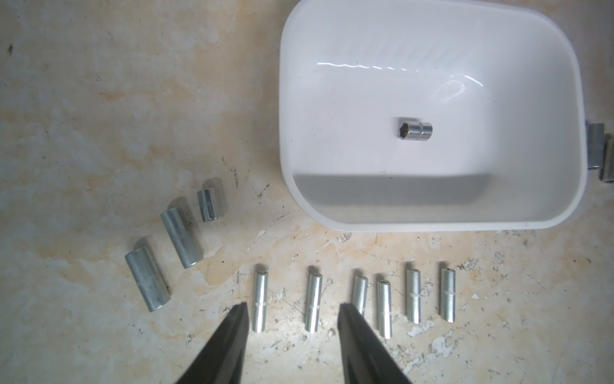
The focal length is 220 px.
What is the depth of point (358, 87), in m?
0.22
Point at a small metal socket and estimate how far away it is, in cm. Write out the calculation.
Position in the image: (141, 263)
Edge pixels: (135, 250), (161, 306)
Span in the image = √((161 - 135)² + (306 - 250)²) = 62 px
True span ≈ 4.7 cm
Distance = focal length × true span / span in the image = 220 × 4.7 / 62 = 16.7 cm
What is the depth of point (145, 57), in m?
0.20
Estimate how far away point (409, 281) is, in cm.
20.9
